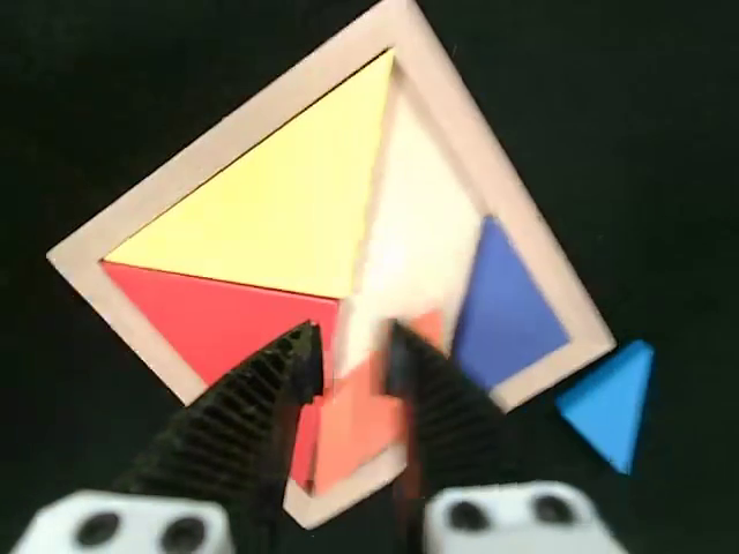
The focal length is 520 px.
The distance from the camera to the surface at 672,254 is 6.5 inches.
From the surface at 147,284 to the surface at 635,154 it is 6.0 inches.
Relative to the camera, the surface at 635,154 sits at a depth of 6.1 inches.
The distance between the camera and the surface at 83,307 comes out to 6.4 inches.
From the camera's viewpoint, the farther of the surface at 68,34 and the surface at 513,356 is the surface at 513,356.
